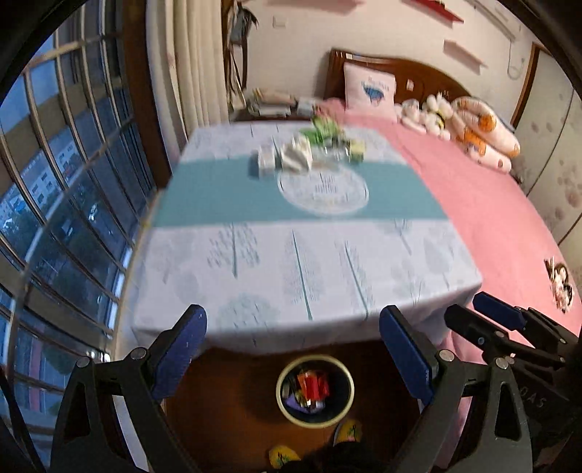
<question>Is the round doily at (322, 189) or the dark wooden floor at (233, 407) the nearer one? Tell me briefly.</question>
<answer>Closer: the round doily</answer>
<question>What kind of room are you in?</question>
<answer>A bedroom.</answer>
<question>Check: the cream-rimmed bin at (315, 424) nearer than 36 cm to camera?</question>
<answer>no</answer>
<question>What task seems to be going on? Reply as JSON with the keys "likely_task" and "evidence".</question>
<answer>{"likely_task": "possibly clearing small items off the table into the bin", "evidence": "an open bin with some contents is below the table edge, a few small items are on the table, and nothing is clearly held in the gripper"}</answer>
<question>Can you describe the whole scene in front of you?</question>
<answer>You're looking across a table with a white and teal patterned cloth, with a few small items gathered near its far end. A bed with pink bedding, a pillow and soft toys is to the right and behind, and a barred window is on the left. Below the near edge of the table, an open round bin sits on a dark floor between your black gripper parts.</answer>
